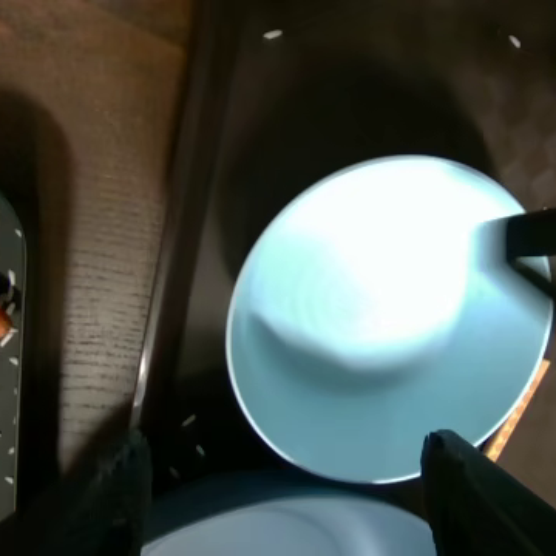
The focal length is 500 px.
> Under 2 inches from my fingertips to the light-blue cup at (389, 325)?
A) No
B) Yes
A
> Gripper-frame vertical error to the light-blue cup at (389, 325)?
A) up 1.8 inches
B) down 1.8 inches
B
